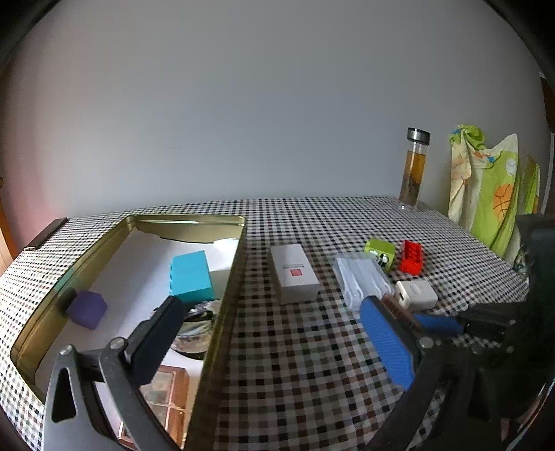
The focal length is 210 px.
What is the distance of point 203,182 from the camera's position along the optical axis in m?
0.465

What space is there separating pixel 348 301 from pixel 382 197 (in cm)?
45.9

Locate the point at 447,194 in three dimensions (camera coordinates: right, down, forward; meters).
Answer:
(0.652, -0.157, 0.575)

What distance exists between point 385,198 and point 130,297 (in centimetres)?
62.3

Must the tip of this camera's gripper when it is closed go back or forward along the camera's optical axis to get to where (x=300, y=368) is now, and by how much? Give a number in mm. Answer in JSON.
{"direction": "forward", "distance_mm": 19}

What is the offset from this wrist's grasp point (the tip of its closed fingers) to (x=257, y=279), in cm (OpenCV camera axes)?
(-1.6, 1.6, 11.9)

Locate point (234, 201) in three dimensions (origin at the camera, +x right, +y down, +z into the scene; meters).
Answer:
(-0.085, -0.082, 0.478)

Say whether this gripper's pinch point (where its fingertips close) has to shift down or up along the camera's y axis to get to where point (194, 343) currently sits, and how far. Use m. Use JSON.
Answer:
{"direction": "down", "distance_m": 0.044}

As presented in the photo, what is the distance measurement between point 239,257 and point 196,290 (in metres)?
0.059

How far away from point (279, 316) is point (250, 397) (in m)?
0.089

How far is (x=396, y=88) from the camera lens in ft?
1.294

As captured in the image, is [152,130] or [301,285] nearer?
[301,285]

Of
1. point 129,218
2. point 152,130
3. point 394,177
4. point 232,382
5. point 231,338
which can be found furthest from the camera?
point 394,177

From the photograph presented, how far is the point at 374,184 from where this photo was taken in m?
0.527

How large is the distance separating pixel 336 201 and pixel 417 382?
1.585 feet

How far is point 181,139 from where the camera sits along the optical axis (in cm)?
40.9

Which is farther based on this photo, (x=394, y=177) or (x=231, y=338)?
(x=394, y=177)

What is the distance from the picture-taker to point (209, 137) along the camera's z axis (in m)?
0.417

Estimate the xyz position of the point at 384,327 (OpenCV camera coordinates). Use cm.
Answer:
(5.1, 4.0, 7.9)

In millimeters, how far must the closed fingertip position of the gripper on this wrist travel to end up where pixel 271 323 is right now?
79

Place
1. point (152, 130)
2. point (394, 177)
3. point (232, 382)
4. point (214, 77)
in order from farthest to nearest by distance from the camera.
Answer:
point (394, 177), point (152, 130), point (214, 77), point (232, 382)

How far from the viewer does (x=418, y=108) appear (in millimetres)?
425

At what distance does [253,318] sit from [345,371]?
102 mm

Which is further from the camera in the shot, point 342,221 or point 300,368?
point 342,221

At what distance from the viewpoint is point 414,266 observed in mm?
244

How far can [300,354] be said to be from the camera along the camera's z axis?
162mm

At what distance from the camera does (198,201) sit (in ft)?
1.590
